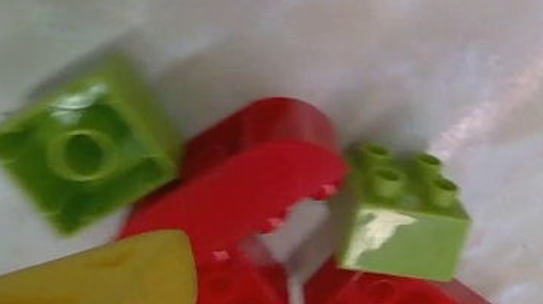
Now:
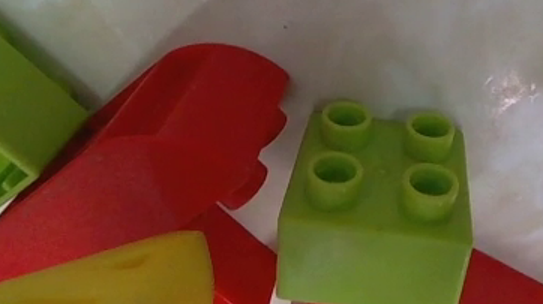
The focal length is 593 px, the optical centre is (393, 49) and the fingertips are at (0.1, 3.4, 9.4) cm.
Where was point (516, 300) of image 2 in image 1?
[466, 295]
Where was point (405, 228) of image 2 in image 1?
[435, 211]
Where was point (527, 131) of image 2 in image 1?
[478, 171]
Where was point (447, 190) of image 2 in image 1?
[454, 189]
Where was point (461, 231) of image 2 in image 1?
[462, 215]
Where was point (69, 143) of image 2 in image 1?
[185, 159]
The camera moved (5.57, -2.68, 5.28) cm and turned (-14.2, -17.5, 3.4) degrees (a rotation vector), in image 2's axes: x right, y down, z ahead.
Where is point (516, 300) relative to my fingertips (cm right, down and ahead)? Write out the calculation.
Same point in image 1: (466, 295)
Lens distortion: small
Without the rotation = (466, 295) rotated by (14.2, 17.5, -3.4) degrees = (663, 139)
Shift in y = 139 - 300 = -161 px
Pixels from centre = 139 - 49 = 90 px
Depth = (focal length * move down - pixels from centre * move ahead) / shift = (593 * (-2.68) - 90 * 5.28) / (-161) = (-1589.24 - 475.2) / (-161) = -2064.44 / (-161) = 12.8 cm
Right of the camera = (x - centre x) * depth / focal length = (516 - 393) * 12.8 / 593 = 2.7 cm
Down from the camera = (y - centre y) * depth / focal length = (300 - 49) * 12.8 / 593 = 5.4 cm
Offset = (right, down, depth) - fingertips = (2.7, 5.4, 12.8) - (0.1, 3.4, 9.4) = (2.6, 2.0, 3.4) cm
Between the fingers? no
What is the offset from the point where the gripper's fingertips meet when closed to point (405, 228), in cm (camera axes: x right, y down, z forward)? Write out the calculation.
Same point in image 1: (435, 211)
Lens distortion: small
Without the rotation = (435, 211) rotated by (14.2, 17.5, -3.4) degrees = (629, 57)
Shift in x = 629 - 405 = 224 px
Pixels from centre = 629 - 393 = 236 px
Depth = (focal length * move right - pixels from centre * move ahead) / shift = (593 * 5.57 - 236 * 5.28) / 224 = (3303.01 - 1246.08) / 224 = 2056.93 / 224 = 9.2 cm
Right of the camera = (x - centre x) * depth / focal length = (405 - 393) * 9.2 / 593 = 0.2 cm
Down from the camera = (y - centre y) * depth / focal length = (228 - 49) * 9.2 / 593 = 2.8 cm
Offset = (right, down, depth) - fingertips = (0.2, 2.8, 9.2) - (0.1, 3.4, 9.4) = (0.1, -0.6, -0.2) cm
Between the fingers? yes
